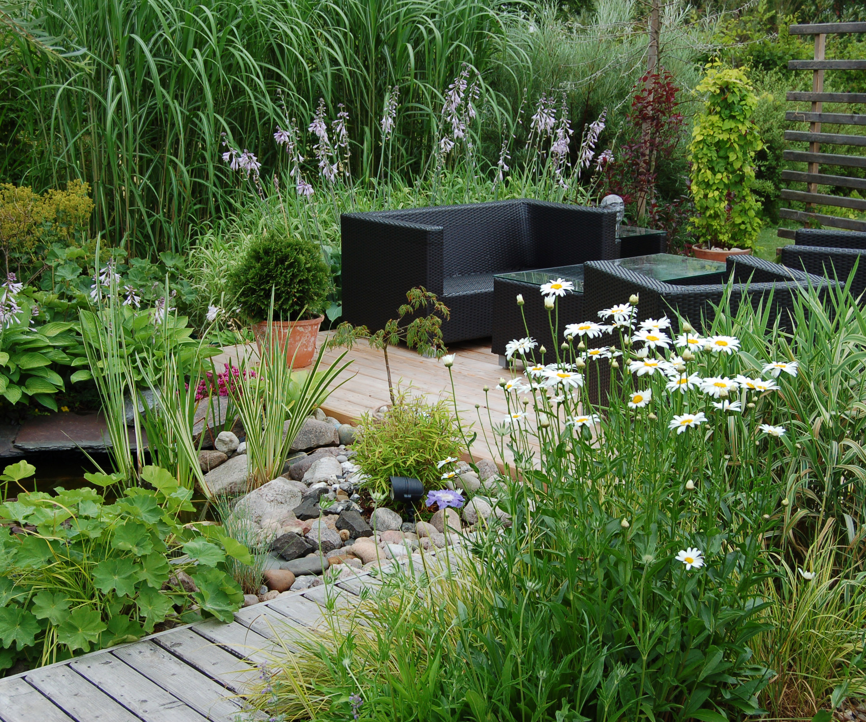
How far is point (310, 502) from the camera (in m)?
3.168
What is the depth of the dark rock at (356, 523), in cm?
302.0
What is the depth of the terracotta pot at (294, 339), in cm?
471.9
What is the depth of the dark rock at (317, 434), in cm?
380.5
